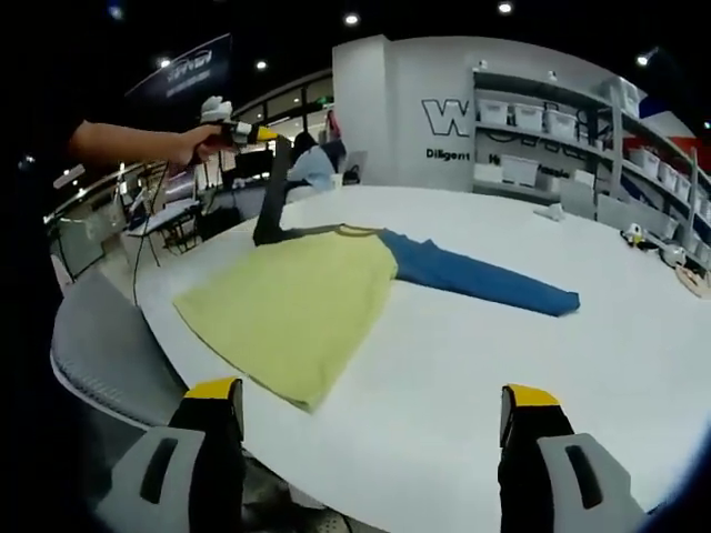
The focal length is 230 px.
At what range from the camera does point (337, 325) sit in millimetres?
282

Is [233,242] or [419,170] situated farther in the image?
[419,170]

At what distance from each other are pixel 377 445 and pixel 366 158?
2.39m

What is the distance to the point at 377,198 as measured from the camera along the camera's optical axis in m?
0.92

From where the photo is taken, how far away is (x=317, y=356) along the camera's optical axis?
0.785 ft

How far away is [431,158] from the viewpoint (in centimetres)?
243.4

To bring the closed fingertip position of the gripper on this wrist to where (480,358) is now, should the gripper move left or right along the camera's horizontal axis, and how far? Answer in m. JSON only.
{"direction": "right", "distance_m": 0.108}

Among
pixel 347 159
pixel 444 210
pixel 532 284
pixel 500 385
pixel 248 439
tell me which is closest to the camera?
pixel 248 439

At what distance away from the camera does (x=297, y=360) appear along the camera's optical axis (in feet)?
0.77

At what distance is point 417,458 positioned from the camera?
0.457 ft

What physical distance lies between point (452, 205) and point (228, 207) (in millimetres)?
2652

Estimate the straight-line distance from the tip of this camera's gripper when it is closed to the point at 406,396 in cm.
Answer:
8.7

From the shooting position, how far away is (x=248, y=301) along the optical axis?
1.102ft

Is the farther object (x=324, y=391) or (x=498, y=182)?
(x=498, y=182)

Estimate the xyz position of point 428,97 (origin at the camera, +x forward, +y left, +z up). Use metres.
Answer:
(2.054, -0.682, 2.076)

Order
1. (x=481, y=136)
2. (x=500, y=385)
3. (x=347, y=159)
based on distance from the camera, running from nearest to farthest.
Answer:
(x=500, y=385), (x=481, y=136), (x=347, y=159)

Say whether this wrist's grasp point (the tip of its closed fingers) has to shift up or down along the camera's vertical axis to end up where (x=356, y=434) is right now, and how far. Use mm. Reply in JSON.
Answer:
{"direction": "down", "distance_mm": 74}

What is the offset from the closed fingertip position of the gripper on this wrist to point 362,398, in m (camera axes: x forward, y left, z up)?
(0.067, 0.017, -0.054)

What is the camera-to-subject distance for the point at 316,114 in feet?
10.35

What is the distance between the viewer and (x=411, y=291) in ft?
1.11

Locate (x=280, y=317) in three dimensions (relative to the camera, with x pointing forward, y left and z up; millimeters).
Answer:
(302, 120, -54)

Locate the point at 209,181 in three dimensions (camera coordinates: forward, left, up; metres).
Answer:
(4.779, 4.203, 2.536)

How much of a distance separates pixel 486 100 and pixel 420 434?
2.35 meters

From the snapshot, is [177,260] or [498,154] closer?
[177,260]

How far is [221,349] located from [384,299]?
23.1 cm

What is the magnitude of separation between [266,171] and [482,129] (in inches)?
108.71

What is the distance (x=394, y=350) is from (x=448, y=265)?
0.21m
